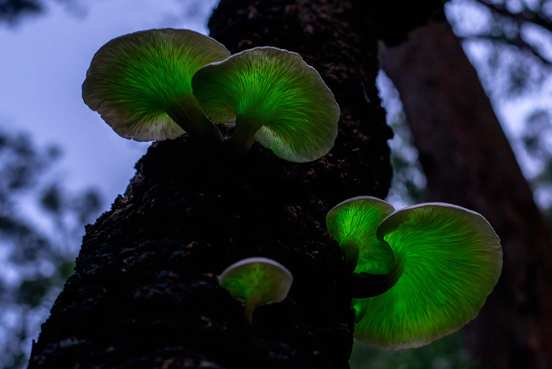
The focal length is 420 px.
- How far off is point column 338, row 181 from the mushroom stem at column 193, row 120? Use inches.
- ~6.8 in.
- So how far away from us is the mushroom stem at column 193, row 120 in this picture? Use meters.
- ~0.385 m.
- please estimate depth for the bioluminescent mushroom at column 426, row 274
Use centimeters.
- ~47.0 cm.
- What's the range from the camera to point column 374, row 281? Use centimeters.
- ~40.8 cm.
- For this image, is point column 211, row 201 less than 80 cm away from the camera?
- Yes.
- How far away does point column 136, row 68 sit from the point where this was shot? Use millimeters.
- ~390 mm.
